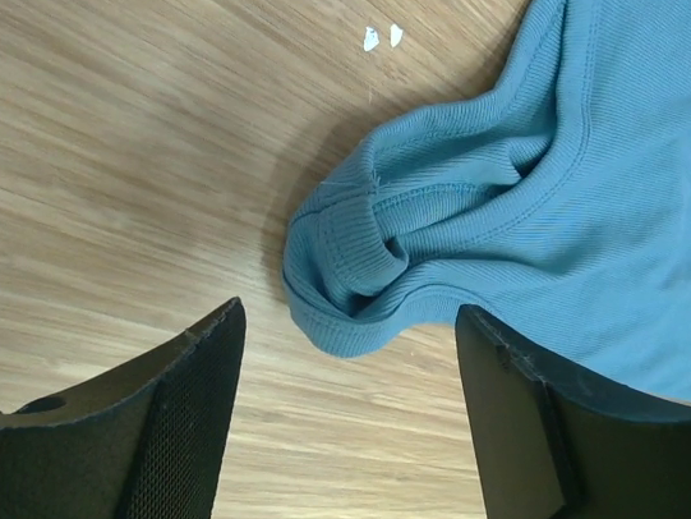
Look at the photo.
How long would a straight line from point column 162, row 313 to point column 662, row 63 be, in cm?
around 26.8 centimeters
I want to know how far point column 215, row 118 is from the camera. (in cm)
around 15.9 centimeters
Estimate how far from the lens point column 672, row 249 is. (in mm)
around 291 millimeters
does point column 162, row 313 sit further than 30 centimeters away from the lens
nope
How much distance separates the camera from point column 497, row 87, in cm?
around 20.0 centimeters
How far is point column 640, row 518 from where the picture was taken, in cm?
around 5.9 centimeters
